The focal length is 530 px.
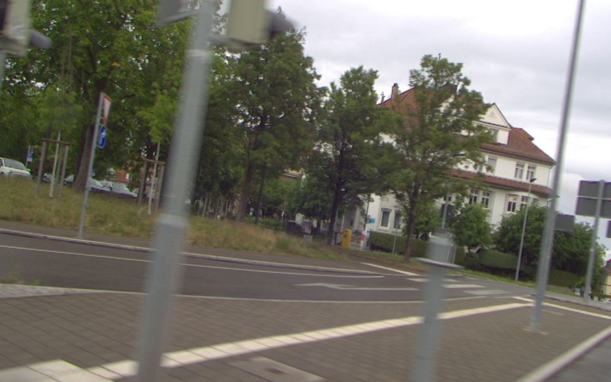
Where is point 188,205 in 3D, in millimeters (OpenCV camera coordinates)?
(-636, 81, 2941)

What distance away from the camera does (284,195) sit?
60.3 m

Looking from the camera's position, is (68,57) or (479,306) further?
(68,57)

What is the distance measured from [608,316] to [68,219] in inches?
656

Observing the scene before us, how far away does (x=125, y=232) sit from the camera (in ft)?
53.6

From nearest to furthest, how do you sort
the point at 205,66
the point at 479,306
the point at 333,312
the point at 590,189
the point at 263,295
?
1. the point at 205,66
2. the point at 333,312
3. the point at 263,295
4. the point at 479,306
5. the point at 590,189

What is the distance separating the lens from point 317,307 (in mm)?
8561

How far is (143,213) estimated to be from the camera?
19.2m

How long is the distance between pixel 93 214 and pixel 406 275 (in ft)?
35.2

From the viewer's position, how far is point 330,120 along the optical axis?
2433 cm

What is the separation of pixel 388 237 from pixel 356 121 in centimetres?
2009

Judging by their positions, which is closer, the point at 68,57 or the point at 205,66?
the point at 205,66

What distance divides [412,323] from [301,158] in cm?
1302

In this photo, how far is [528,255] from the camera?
5016 centimetres

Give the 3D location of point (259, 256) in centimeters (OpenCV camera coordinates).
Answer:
(-139, 192, 1617)

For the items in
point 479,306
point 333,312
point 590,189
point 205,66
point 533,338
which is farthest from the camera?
point 590,189

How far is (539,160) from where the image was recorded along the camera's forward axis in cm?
5095

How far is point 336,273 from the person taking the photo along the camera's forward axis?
15.8 m

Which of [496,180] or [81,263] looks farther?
[496,180]

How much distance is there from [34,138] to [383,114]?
2019 inches

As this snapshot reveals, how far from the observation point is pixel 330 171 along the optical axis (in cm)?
2724

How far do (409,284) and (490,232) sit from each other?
30172mm

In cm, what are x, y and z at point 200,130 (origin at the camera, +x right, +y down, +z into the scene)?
(-55, -31, 288)
